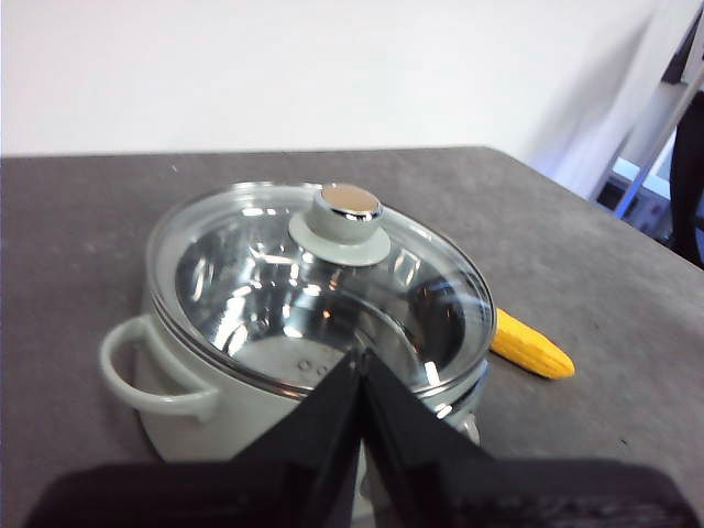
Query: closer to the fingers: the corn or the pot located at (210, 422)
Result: the pot
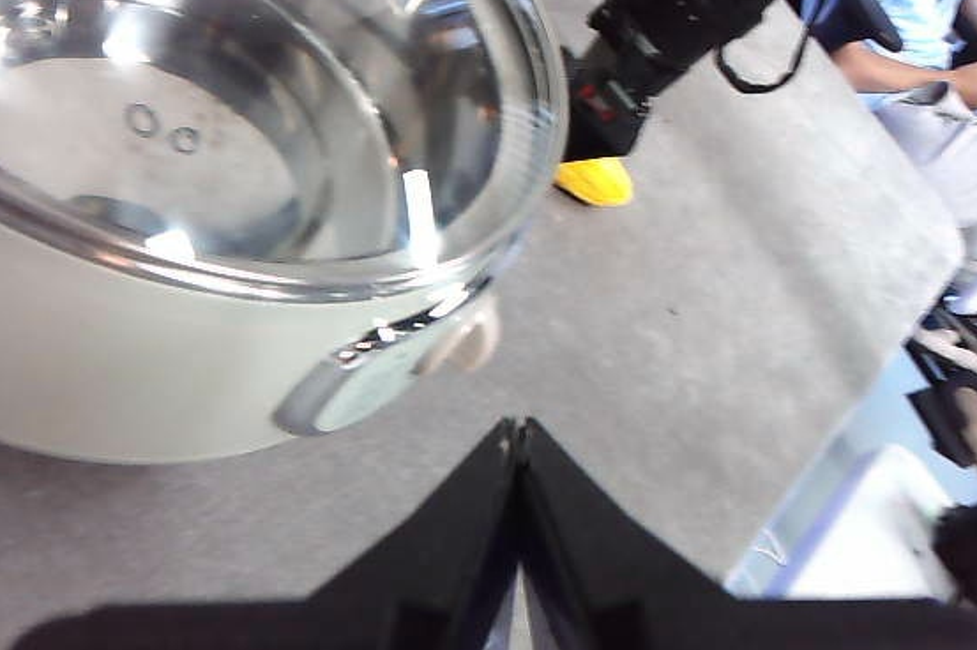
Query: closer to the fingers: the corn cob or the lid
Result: the lid
